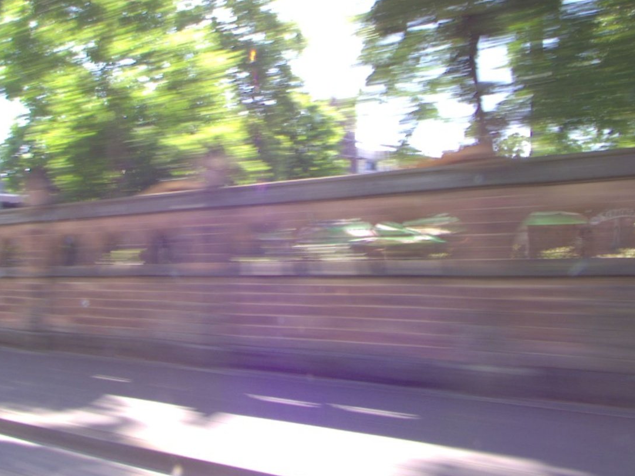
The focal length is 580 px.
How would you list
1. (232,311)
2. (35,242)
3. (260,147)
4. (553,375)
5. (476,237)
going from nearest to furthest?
(553,375), (476,237), (232,311), (35,242), (260,147)

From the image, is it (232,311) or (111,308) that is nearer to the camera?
(232,311)

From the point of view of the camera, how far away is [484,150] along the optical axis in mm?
5951

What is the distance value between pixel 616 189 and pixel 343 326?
2.94m

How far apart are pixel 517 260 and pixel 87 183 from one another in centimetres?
954

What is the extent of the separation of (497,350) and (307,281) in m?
2.19

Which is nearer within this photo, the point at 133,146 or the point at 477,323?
the point at 477,323

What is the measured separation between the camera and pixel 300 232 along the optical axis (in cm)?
686

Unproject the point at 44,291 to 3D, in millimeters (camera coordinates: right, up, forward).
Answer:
(-4377, -824, 8842)

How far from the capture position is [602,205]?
5545 millimetres

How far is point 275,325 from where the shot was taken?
273 inches

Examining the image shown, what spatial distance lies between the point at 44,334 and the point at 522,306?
7.04m

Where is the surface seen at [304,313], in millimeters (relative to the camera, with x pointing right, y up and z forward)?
(-163, -857, 6774)

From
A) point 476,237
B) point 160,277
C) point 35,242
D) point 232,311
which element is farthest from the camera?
point 35,242

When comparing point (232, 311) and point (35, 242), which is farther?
point (35, 242)

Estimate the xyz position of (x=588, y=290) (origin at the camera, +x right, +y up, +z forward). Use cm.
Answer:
(246, -47, 551)

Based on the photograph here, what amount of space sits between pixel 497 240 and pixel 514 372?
1.23m

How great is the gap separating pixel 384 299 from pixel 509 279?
130 centimetres

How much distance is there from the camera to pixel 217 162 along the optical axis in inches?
293

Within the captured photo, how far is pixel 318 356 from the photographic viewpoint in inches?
261

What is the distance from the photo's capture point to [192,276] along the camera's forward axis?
24.4ft

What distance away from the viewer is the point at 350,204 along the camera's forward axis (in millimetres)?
6596

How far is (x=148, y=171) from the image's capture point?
458 inches
